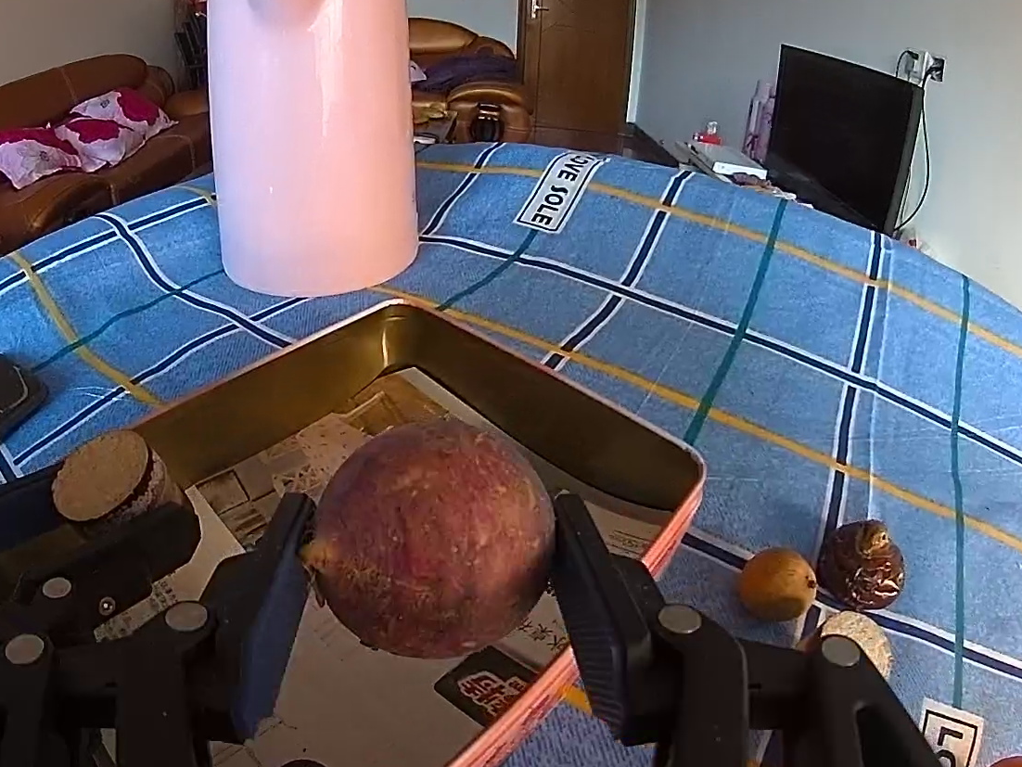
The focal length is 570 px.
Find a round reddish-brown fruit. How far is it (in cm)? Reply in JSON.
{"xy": [428, 552], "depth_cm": 9.1}
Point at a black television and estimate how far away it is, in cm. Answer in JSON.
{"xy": [846, 124], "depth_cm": 124.0}
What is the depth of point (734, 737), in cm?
4.9
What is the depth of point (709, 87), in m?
2.568
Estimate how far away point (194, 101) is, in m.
2.882
